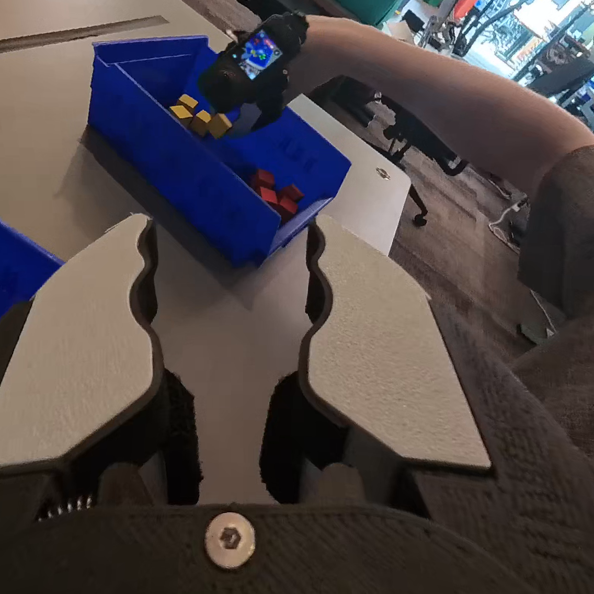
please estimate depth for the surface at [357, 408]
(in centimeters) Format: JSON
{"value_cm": 7.4}
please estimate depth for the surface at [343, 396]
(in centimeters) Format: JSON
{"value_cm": 7.5}
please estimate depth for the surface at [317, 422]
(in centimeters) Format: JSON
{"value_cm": 7.5}
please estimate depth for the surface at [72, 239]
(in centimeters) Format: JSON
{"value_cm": 37.8}
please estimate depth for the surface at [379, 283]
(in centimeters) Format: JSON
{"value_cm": 10.0}
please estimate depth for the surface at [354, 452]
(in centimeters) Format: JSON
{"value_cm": 7.2}
